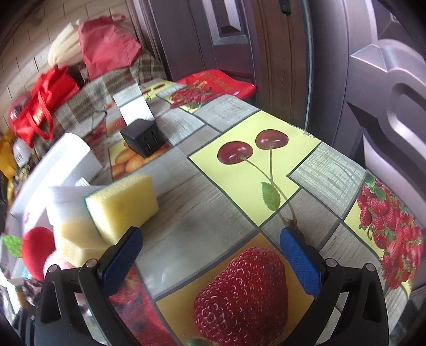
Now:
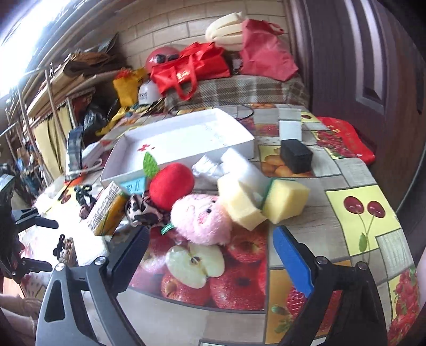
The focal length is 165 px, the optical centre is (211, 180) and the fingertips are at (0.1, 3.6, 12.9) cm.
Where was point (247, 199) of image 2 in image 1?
[69, 241]
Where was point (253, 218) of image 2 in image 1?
[86, 258]
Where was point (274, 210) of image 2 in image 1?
[106, 232]
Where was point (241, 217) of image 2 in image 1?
[78, 263]
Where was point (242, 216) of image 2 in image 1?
[78, 261]
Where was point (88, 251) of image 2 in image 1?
out of view
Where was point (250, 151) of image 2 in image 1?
[95, 164]
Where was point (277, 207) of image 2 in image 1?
[105, 228]
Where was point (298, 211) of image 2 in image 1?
[151, 209]
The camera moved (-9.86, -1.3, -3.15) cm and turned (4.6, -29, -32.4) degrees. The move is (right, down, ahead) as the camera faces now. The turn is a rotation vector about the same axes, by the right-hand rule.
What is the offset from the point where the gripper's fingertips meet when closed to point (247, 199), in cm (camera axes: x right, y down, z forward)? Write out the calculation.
In image 1: (69, 241)
Lens distortion: too large to triangulate
Depth by eye ≈ 15.3 cm
Right of the camera = (x − centre x) × depth ÷ focal length = (247 − 211) × 15.3 ÷ 165 = 3.3 cm
Down from the camera = (y − centre y) × depth ÷ focal length = (199 − 180) × 15.3 ÷ 165 = 1.8 cm
Offset = (right, down, depth) − fingertips = (3.3, 1.8, 15.3) − (0.1, 3.6, 12.9) = (3.2, -1.8, 2.4) cm
Is that point where the fingertips would close? no
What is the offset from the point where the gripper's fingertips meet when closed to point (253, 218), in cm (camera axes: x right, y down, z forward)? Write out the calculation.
In image 1: (86, 258)
Lens distortion: too large to triangulate
Depth by eye ≈ 15.5 cm
Right of the camera ≈ 4.1 cm
Down from the camera ≈ 3.7 cm
Offset = (right, down, depth) − fingertips = (4.1, 3.7, 15.5) − (0.1, 3.6, 12.9) = (4.0, 0.1, 2.6) cm
Is that point where the fingertips would close? no
